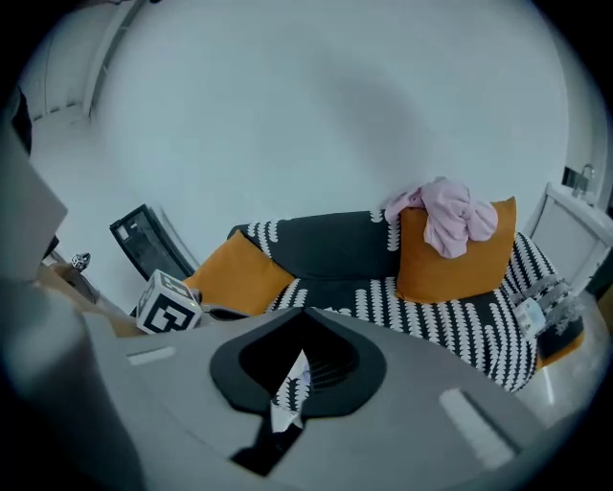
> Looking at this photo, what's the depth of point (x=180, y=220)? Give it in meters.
Roughly 0.885 m
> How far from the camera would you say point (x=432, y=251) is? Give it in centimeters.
Roughly 34.7 cm
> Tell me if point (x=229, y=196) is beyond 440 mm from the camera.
Yes
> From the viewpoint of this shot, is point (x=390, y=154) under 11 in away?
No
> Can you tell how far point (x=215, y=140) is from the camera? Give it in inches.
Roughly 19.6 in
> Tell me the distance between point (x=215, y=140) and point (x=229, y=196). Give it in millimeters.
Roughly 271 mm
